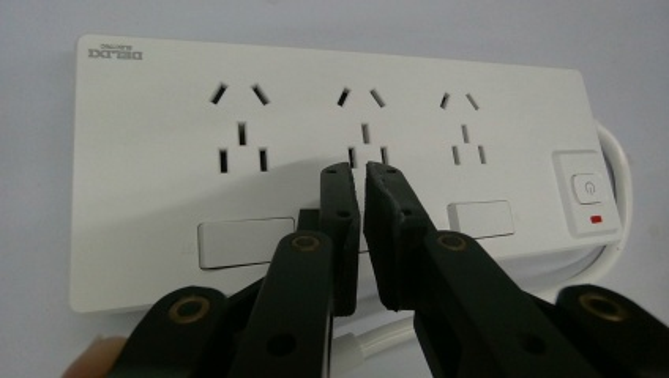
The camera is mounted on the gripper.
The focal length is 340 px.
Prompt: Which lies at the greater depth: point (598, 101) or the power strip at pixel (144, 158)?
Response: point (598, 101)

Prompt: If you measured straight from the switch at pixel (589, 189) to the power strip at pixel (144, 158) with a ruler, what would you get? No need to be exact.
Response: 17 cm

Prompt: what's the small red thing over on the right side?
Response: looks like a small indicator light

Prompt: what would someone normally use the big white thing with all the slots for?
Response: plugging in electrical devices

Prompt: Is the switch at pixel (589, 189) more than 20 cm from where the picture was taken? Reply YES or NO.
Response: NO

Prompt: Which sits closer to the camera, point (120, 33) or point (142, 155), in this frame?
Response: point (142, 155)

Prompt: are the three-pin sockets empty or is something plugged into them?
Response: they're empty, nothing is plugged in.

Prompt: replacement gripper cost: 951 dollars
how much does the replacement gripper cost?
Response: the replacement gripper costs 951 dollars.

